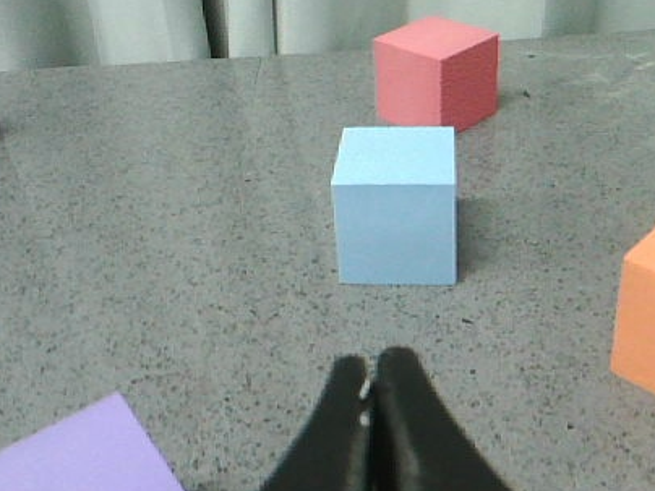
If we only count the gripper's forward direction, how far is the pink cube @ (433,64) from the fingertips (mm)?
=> 411 mm
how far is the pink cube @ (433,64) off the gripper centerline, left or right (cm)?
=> right by 4 cm
